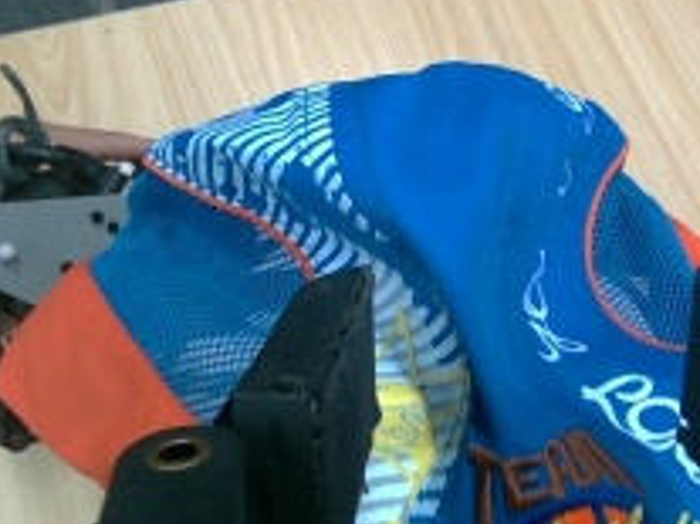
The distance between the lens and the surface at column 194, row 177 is 180 millimeters.
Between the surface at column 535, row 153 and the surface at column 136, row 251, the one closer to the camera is the surface at column 535, row 153.
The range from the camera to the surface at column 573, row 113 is 177 millimeters.
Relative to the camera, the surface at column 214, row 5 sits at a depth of 476 millimeters.
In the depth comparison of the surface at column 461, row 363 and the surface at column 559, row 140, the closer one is the surface at column 461, row 363.
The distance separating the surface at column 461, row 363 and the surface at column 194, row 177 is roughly 87 millimeters.
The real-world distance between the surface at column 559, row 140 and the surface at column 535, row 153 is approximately 14 millimeters.
